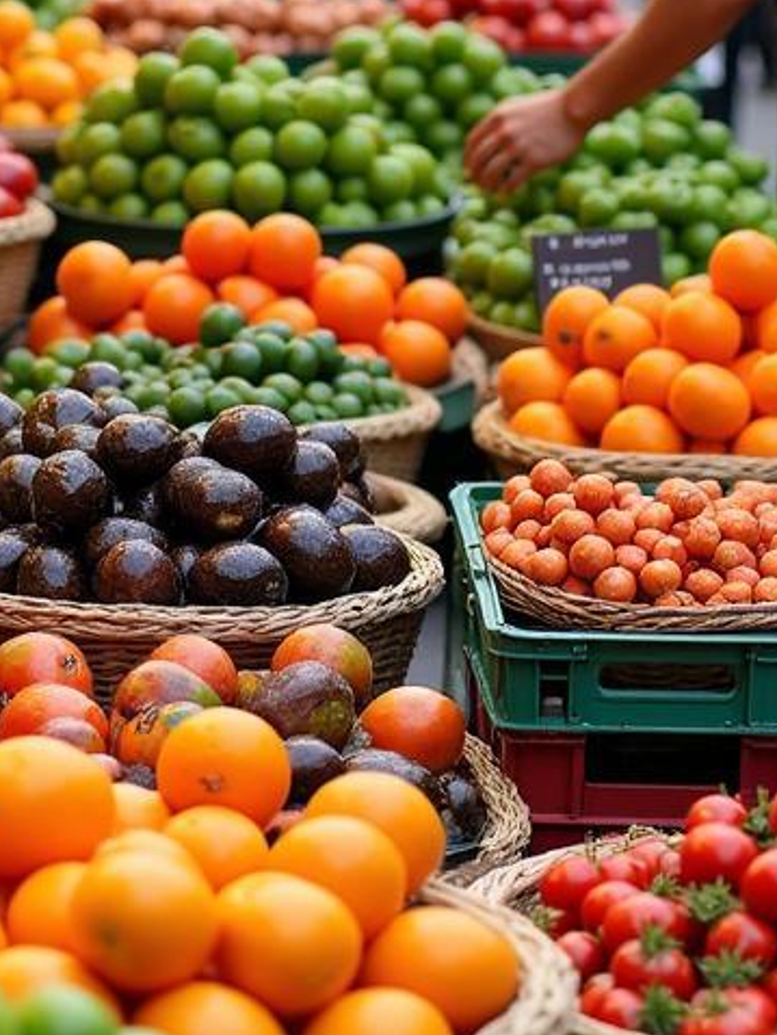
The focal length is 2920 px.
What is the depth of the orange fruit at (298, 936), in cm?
251.4
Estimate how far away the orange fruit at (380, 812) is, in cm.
279.3
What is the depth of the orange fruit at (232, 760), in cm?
284.4
